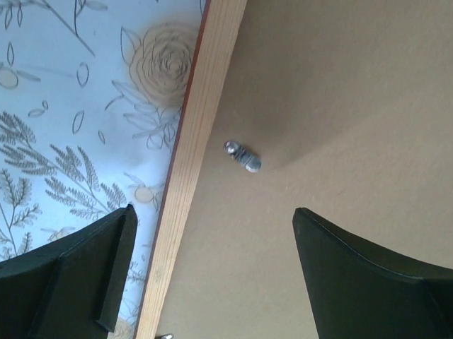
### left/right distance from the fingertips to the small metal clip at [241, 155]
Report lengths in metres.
Right by 0.015 metres

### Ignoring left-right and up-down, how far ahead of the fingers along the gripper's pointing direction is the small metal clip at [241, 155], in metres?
0.039 metres

